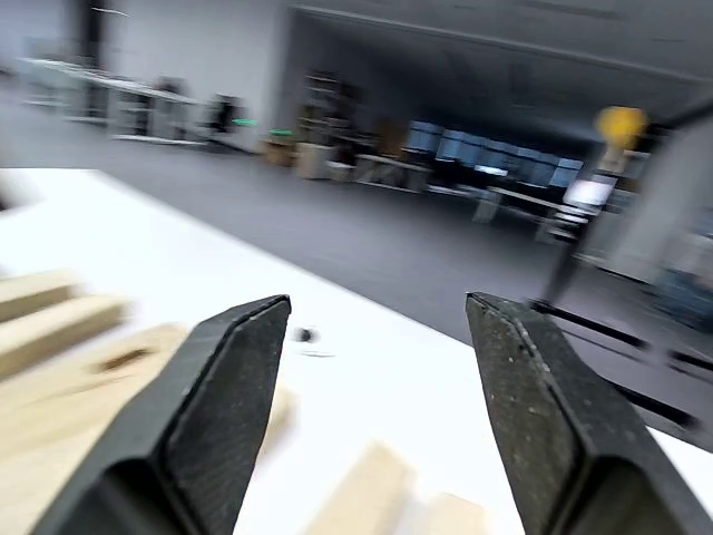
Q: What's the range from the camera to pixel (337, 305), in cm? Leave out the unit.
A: 45.2
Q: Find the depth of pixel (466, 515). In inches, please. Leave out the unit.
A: 8.5
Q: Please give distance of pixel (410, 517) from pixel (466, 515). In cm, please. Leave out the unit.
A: 3.6
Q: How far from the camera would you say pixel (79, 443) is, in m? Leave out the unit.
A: 0.181
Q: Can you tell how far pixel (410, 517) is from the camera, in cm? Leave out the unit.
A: 21.9
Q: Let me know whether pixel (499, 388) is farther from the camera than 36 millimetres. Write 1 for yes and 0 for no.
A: 1
